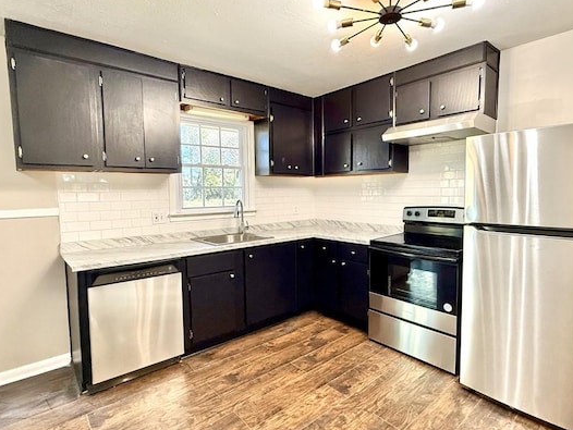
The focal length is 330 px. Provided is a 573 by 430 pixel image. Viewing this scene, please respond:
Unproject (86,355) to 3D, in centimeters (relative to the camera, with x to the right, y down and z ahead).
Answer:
(-134, 94, 226)

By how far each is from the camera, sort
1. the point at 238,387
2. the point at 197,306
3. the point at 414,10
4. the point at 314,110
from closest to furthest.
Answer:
1. the point at 414,10
2. the point at 238,387
3. the point at 197,306
4. the point at 314,110

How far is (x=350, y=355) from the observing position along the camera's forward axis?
8.93ft

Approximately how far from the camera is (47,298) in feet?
8.72

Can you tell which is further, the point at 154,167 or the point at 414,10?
the point at 154,167

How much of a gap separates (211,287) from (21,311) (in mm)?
1396

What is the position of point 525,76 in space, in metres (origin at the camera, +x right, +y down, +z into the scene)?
(1.87, -1.08, 2.45)

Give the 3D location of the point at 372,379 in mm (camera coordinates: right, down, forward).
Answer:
(636, 1211, 2377)

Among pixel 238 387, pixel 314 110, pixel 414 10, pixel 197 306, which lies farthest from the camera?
pixel 314 110

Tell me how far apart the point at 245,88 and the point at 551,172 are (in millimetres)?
2644

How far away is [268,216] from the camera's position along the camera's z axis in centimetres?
396

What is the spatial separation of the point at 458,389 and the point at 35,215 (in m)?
3.37

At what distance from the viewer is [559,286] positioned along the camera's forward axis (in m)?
1.75

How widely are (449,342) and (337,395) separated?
941 millimetres

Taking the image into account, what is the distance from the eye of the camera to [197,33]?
2.30 metres

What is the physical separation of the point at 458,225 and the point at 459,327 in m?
0.92

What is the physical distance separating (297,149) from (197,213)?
135 centimetres

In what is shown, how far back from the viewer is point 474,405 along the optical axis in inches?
81.4

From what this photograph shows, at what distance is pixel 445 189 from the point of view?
302 centimetres

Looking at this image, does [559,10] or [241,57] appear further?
[241,57]

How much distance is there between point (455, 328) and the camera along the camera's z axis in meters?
2.35

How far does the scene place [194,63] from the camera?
2862 millimetres

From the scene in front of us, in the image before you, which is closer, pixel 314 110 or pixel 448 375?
pixel 448 375
